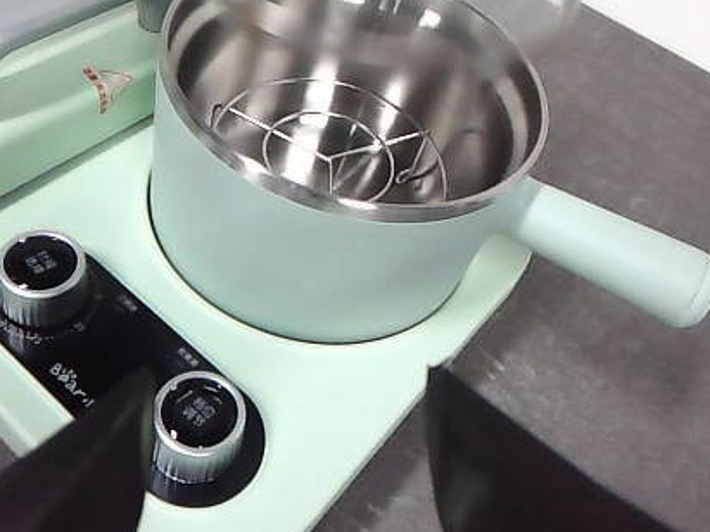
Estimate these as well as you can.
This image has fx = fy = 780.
Q: Distance of the grey handle at (25, 38) from the gripper fingertips, in cm? Format: JSON
A: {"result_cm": 23.4}
Q: Is the steamer at (327, 228) leftwards compared to the claw? Format: JSON
A: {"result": false}
Q: tcp to the steel rack at (335, 151) along the approach axis, how far
Measure in cm. Format: JSON
A: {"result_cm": 24.2}
Q: Along the gripper's forward direction, how far do the fingertips have left to the steamer at (327, 228), in cm? Format: JSON
A: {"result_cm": 14.4}
